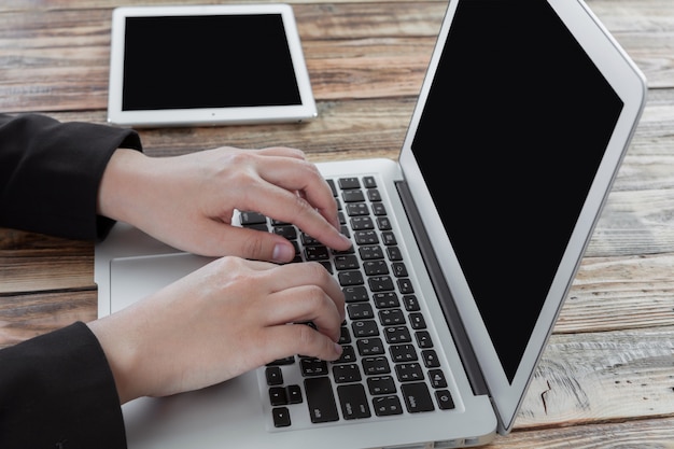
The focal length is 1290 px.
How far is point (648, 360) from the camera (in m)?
1.370
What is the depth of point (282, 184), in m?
1.415
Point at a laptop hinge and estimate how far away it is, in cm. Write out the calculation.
Location: (443, 293)
Opposite edges: (399, 181), (481, 392)
Size in the image = √((481 - 399)² + (392 - 181)²) = 226 px
Physical size ≈ 23.7 cm
Depth = focal length · physical size / size in the image = 1290 · 23.7 / 226 = 135.3 cm
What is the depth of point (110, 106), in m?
1.589
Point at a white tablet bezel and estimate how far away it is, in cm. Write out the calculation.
Location: (207, 113)
Opposite edges: (110, 70), (308, 76)
Size in the image = √((308 - 110)² + (76 - 70)²) = 198 px
Physical size ≈ 24.9 cm
Depth = focal length · physical size / size in the image = 1290 · 24.9 / 198 = 162.2 cm
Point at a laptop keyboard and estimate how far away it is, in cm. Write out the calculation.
Location: (367, 327)
Opposite edges: (359, 177), (361, 418)
Size in the image = √((361 - 359)² + (418 - 177)²) = 241 px
Physical size ≈ 24.2 cm
Depth = focal length · physical size / size in the image = 1290 · 24.2 / 241 = 129.5 cm
